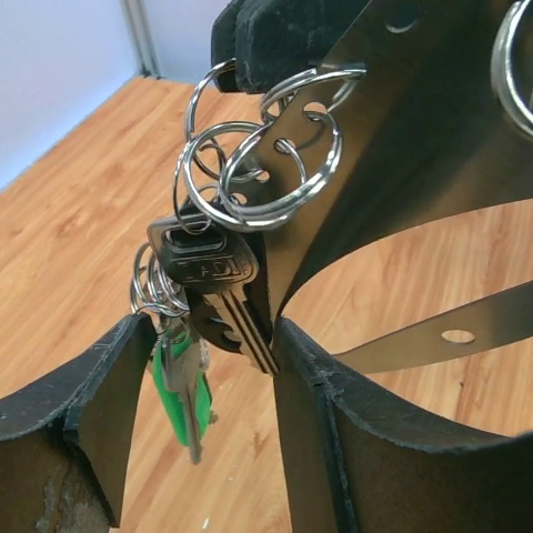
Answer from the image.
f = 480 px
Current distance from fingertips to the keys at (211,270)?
About 30 mm straight-line.

